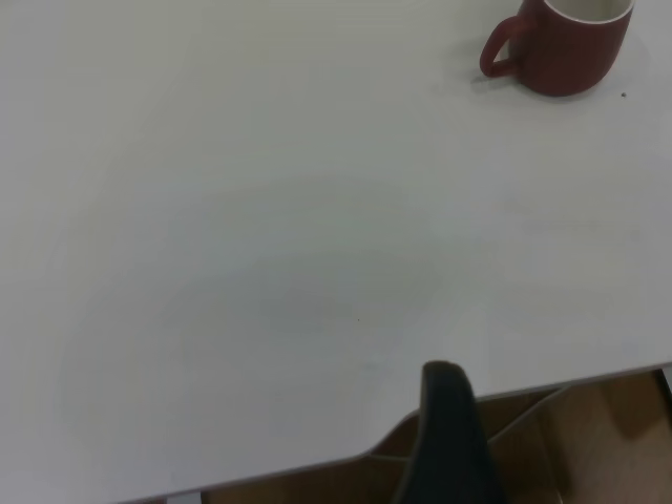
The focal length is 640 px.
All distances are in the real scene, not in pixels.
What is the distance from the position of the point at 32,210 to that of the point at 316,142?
0.239 metres

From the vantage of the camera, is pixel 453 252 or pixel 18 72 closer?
pixel 453 252

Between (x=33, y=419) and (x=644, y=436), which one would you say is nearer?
(x=33, y=419)

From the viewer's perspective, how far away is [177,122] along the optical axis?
1.850 ft

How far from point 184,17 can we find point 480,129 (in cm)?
29.9

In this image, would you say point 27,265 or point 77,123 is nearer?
point 27,265

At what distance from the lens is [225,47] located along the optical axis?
0.601 m

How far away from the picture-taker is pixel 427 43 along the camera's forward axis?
60.9 cm

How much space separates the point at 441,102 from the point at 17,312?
0.390m

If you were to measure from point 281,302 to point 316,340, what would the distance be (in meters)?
0.041

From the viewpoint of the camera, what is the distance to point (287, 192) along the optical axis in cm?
53.6

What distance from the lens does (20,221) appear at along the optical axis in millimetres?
519

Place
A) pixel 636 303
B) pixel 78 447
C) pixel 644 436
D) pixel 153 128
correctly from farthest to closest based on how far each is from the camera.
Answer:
pixel 644 436, pixel 153 128, pixel 636 303, pixel 78 447

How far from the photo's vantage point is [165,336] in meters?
0.481

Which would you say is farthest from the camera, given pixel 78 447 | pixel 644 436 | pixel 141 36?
pixel 644 436

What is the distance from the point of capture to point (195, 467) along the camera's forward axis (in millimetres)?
442

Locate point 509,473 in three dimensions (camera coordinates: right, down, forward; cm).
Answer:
(30.3, 38.9, 117.9)

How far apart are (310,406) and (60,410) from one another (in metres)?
0.175

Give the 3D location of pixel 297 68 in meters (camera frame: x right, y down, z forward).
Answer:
(-0.042, -0.176, 0.592)

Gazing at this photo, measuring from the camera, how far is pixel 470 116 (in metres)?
0.574

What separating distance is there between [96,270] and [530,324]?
0.337 meters

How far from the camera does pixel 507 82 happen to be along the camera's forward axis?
59.1cm

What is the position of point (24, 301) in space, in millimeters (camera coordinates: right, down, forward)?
(-240, 32, 490)
